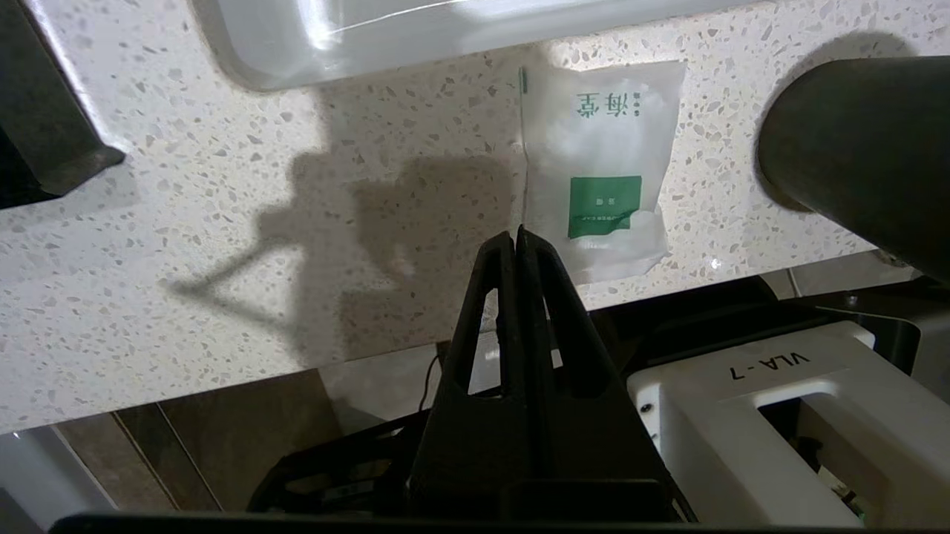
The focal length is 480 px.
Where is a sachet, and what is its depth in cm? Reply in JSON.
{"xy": [600, 159], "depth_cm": 19.2}
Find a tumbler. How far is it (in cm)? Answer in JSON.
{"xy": [853, 149], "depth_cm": 16.4}
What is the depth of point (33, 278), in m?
0.202
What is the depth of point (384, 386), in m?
1.405
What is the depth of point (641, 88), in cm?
18.8
